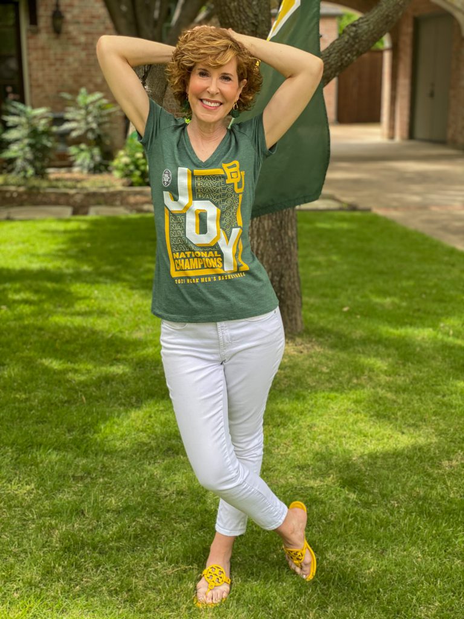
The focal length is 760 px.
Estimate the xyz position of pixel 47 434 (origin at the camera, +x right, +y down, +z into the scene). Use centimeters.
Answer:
(-86, 58, 355)

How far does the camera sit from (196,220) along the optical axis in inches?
86.7

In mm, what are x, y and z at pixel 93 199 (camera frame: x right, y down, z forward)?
(-1853, -1473, 10148)

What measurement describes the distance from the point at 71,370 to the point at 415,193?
26.0 ft

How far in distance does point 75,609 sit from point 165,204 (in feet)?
4.27

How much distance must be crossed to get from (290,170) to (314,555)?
1.80m

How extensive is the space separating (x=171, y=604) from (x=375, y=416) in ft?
5.62

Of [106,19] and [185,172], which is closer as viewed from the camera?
[185,172]

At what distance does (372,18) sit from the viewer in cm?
423

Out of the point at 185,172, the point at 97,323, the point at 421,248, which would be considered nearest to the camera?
the point at 185,172

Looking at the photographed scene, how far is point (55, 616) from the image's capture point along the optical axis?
2.37 metres

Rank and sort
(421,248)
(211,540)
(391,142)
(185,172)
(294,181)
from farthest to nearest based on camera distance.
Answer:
(391,142)
(421,248)
(294,181)
(211,540)
(185,172)

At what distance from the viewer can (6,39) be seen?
1376cm

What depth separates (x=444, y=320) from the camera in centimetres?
527

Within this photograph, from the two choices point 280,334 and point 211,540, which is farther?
point 211,540

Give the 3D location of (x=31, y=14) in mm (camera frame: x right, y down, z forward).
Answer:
(-3533, -5207, 13398)

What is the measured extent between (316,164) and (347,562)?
182 centimetres

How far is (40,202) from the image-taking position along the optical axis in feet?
33.1

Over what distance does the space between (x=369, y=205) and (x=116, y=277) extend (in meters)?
4.72

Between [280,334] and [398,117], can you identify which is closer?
[280,334]

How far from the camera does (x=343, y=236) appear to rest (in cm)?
784

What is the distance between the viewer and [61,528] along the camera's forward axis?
283 cm

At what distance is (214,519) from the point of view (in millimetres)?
2934
